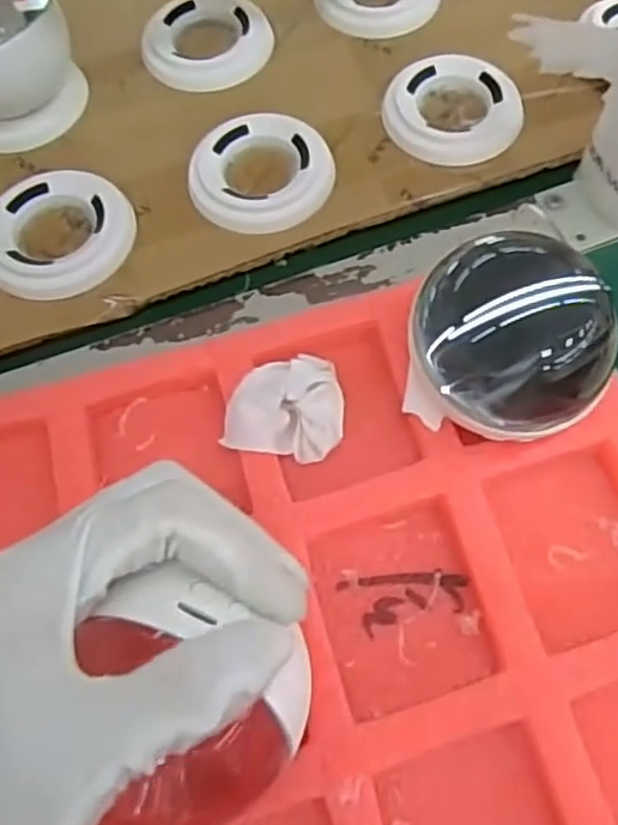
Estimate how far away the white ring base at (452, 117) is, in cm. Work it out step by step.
Edge pixels: (381, 110), (524, 110)
Actual size ≈ 7.5 cm
Size in pixels = 524 - 381 = 143 px
Focal length ≈ 770 px
Depth = focal length · actual size / size in pixels = 770 · 7.5 / 143 = 40.4 cm
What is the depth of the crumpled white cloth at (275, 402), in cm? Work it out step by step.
Edge pixels: (225, 411), (344, 410)
Actual size ≈ 4.8 cm
Size in pixels = √((344 - 225)² + (411 - 410)²) = 119 px
Depth = focal length · actual size / size in pixels = 770 · 4.8 / 119 = 31.1 cm
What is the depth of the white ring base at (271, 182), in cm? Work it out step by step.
Edge pixels: (188, 174), (336, 174)
Actual size ≈ 7.4 cm
Size in pixels = 336 - 188 = 148 px
Depth = focal length · actual size / size in pixels = 770 · 7.4 / 148 = 38.5 cm
